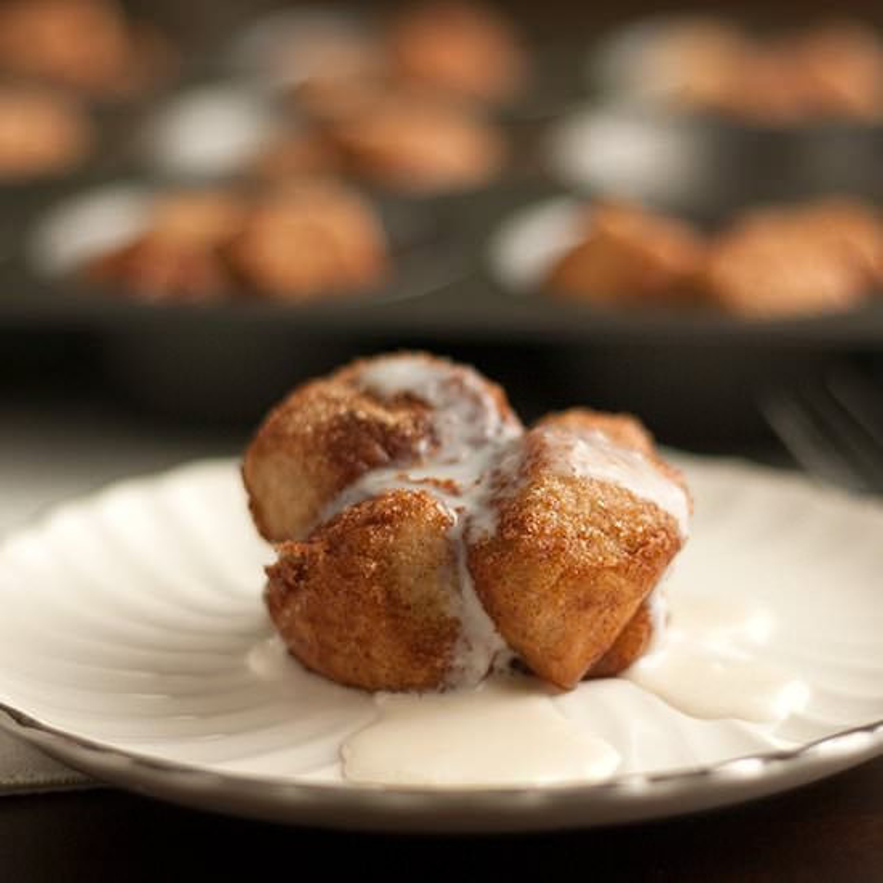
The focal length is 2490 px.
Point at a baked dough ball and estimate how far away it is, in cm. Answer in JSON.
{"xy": [458, 530], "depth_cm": 39.9}
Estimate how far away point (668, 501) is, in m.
0.408
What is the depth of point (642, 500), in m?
0.403
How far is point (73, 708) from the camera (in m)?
0.397
